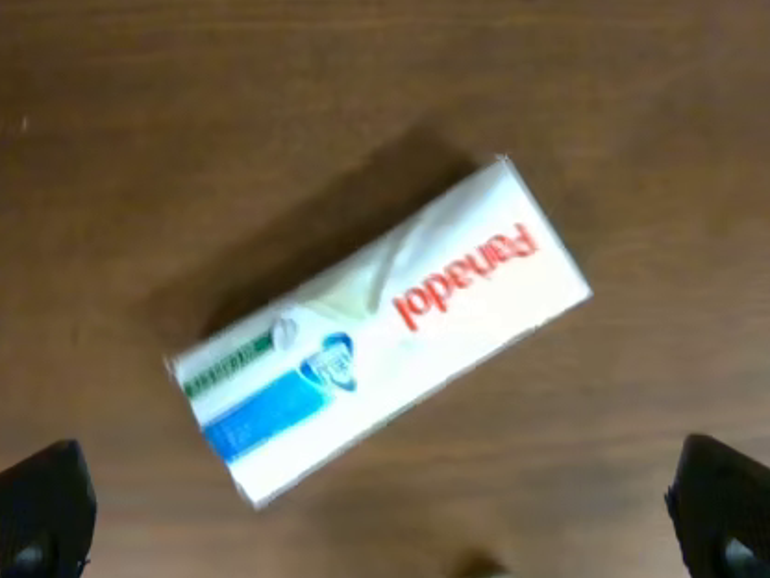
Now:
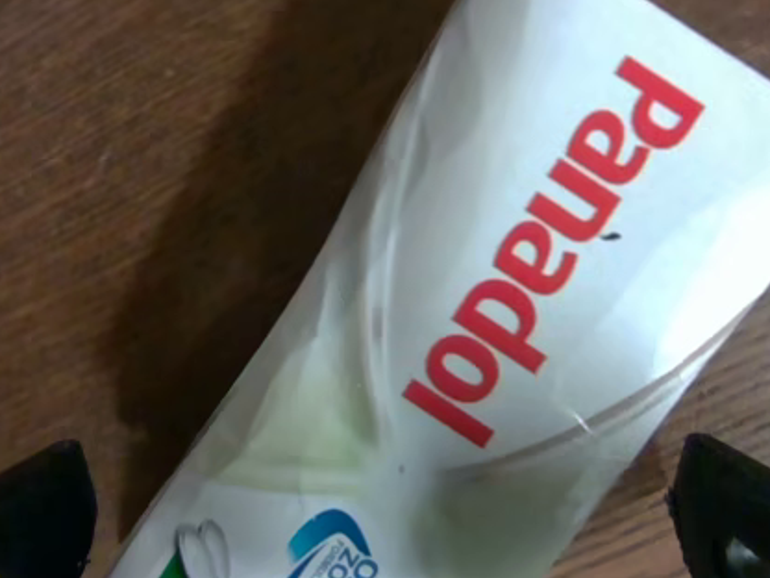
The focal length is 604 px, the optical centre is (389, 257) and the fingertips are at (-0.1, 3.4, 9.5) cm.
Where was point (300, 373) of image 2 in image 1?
[357, 277]
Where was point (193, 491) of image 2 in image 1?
[290, 306]
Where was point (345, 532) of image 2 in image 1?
[345, 342]
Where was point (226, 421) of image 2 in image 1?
[318, 283]
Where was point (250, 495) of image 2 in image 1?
[314, 315]
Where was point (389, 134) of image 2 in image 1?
[424, 210]
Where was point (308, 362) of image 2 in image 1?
[363, 273]
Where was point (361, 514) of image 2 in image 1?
[355, 338]
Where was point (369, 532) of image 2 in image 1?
[355, 346]
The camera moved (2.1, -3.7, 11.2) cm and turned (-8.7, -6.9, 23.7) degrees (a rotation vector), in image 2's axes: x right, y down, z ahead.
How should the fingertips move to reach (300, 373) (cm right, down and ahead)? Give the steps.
Match in image 1: (357, 277)
Lens distortion: small
Without the rotation = (357, 277) rotated by (8.7, 6.9, -23.7) degrees = (420, 184)
Disparity in y = 184 − 373 = -189 px
Pixels from centre = 184 − 257 = -73 px
Depth = (focal length × move down − pixels from centre × move ahead) / disparity = (604 × (-3.7) − (-73) × 11.2) / (-189) = (-2234.8 − (-817.6)) / (-189) = -1417.2 / (-189) = 7.5 cm
Right of the camera = (x − centre x) × depth / focal length = (300 − 389) × 7.5 / 604 = -1.1 cm
Down from the camera = (y − centre y) × depth / focal length = (373 − 257) × 7.5 / 604 = 1.4 cm
Offset = (right, down, depth) − fingertips = (-1.1, 1.4, 7.5) − (-0.1, 3.4, 9.5) = (-1.0, -2.0, -2.0) cm
Between the fingers? no
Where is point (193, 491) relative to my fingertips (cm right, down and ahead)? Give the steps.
Match in image 1: (290, 306)
Lens distortion: small
Without the rotation = (290, 306) rotated by (8.7, 6.9, -23.7) degrees = (371, 237)
Disparity in y = 237 − 491 = -254 px
Pixels from centre = 237 − 257 = -20 px
Depth = (focal length × move down − pixels from centre × move ahead) / disparity = (604 × (-3.7) − (-20) × 11.2) / (-254) = (-2234.8 − (-224)) / (-254) = -2010.8 / (-254) = 7.9 cm
Right of the camera = (x − centre x) × depth / focal length = (193 − 389) × 7.9 / 604 = -2.6 cm
Down from the camera = (y − centre y) × depth / focal length = (491 − 257) × 7.9 / 604 = 3.1 cm
Offset = (right, down, depth) − fingertips = (-2.6, 3.1, 7.9) − (-0.1, 3.4, 9.5) = (-2.5, -0.3, -1.6) cm
Between the fingers? maybe
